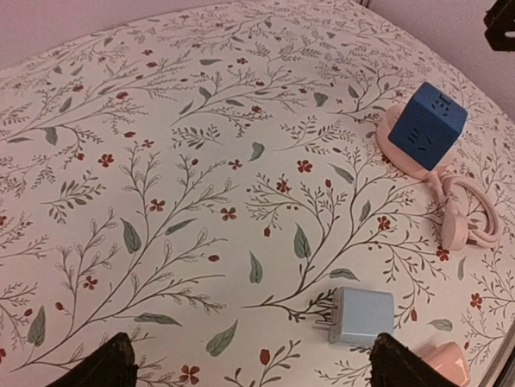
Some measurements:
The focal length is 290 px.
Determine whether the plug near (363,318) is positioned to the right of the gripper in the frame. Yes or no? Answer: Yes.
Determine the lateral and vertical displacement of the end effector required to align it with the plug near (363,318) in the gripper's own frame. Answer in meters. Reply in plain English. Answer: To center the plug near (363,318) on the tool axis, the gripper moves 0.077 meters right and 0.063 meters down.
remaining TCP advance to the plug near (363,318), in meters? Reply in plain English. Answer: The plug near (363,318) lies ahead of the gripper tips, along the gripper axis, by 0.072 meters.
